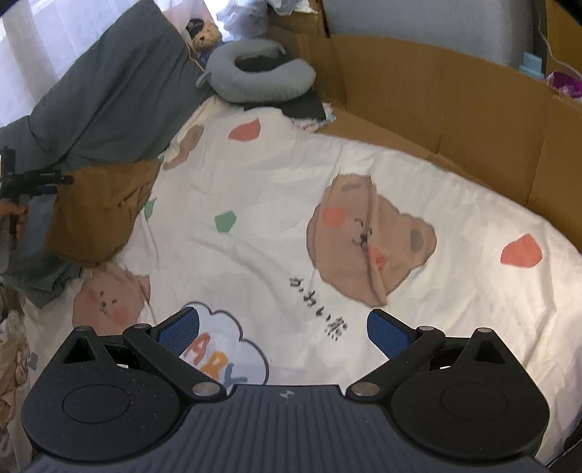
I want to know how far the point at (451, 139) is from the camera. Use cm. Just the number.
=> 41.2
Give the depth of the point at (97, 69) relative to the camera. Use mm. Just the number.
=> 477
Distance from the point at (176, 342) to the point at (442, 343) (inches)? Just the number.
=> 4.0
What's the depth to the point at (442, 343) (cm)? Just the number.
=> 7.8
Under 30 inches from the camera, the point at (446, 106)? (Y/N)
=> Y
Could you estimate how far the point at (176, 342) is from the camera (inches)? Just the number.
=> 3.9
